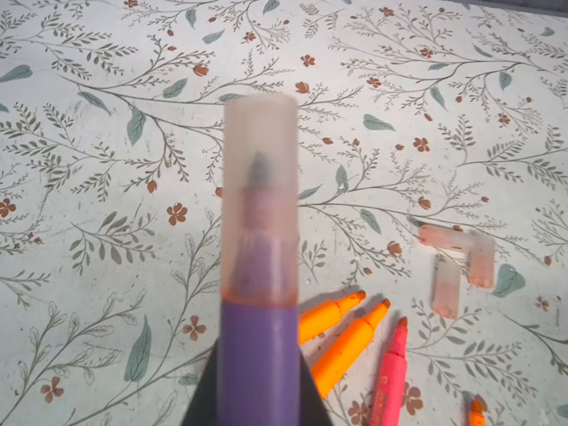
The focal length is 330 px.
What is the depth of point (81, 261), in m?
0.231
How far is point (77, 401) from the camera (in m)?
0.192
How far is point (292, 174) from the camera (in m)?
0.061
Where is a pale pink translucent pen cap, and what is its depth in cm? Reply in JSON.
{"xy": [448, 268], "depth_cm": 24.8}
